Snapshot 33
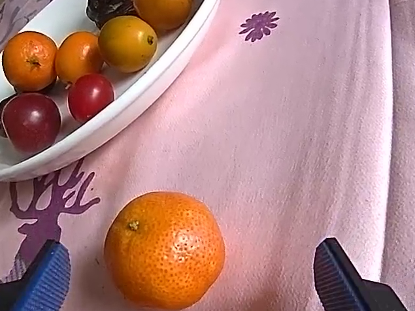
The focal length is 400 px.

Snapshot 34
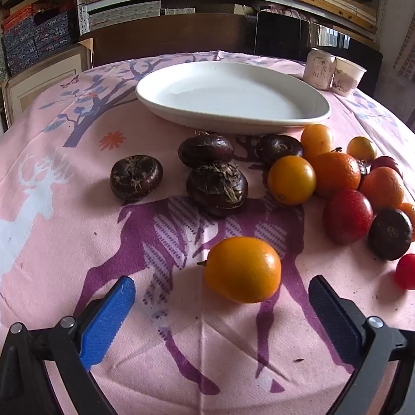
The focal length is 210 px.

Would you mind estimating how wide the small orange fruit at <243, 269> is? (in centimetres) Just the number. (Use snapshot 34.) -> 4
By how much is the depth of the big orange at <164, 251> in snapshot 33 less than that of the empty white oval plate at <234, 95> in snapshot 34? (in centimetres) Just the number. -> 14
